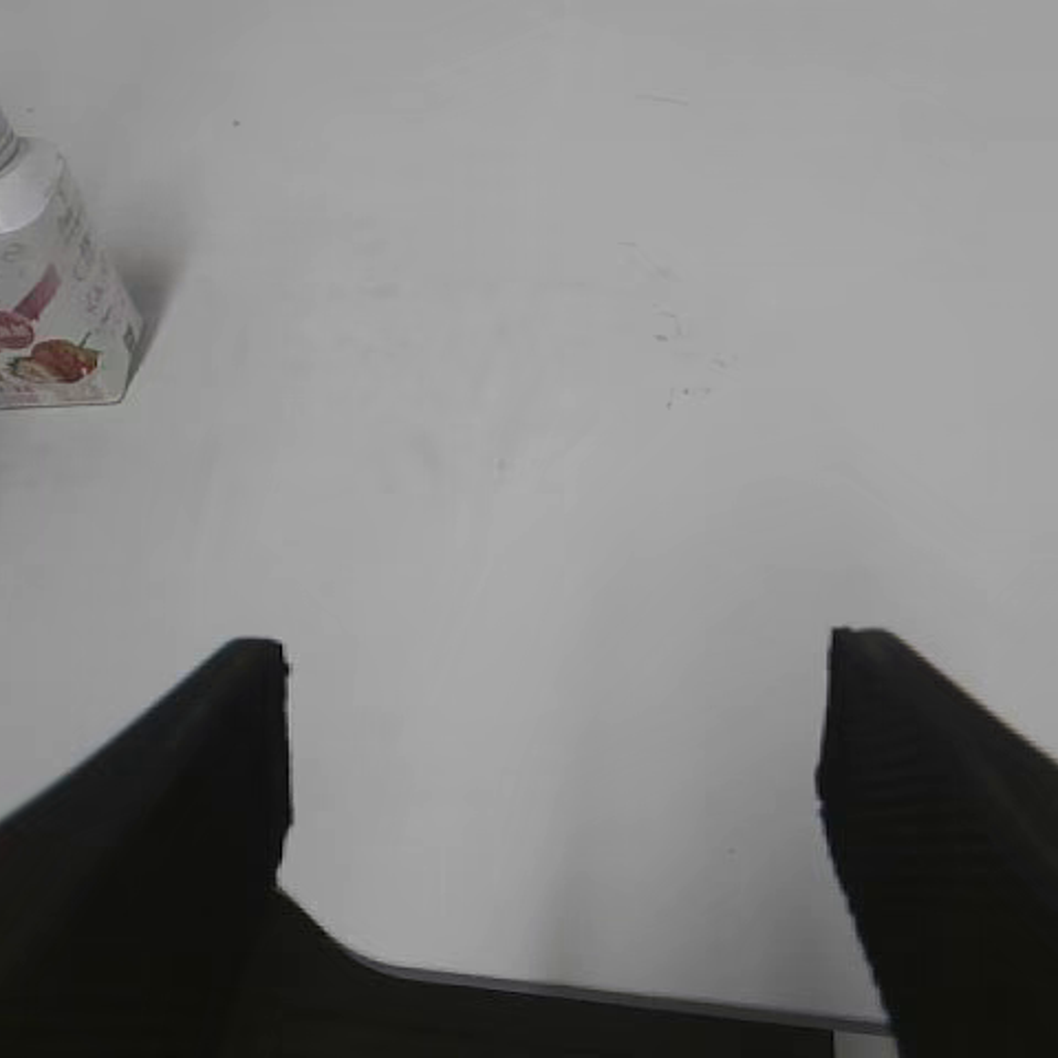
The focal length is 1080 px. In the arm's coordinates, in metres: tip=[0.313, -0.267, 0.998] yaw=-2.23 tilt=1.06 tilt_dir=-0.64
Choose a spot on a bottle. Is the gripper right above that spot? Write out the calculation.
Bottle: pixel (20, 274)
Going straight down, the gripper lands at: (575, 1047)
Offset right in the image ≈ -0.188 m
Offset up in the image ≈ 0.240 m
Image right, in the arm's axes = (cos(yaw), sin(yaw)) = (cos(-2.23), sin(-2.23)) = (-0.612, -0.790)
Image up, in the arm's axes = (-sin(yaw), cos(yaw)) = (0.790, -0.612)
Move = offset right × image right + offset up × image up = -0.188 × (-0.612, -0.790) + 0.240 × (0.790, -0.612) = (0.305, 0.002) m
Target = tip + move = (0.313, -0.267) + (0.305, 0.002) = (0.618, -0.265) m
Length of the move = √(0.305² + 0.002²) = 0.305 m
Lined up (within 0.02 m)? 0.305 ≥ 0.02, so no
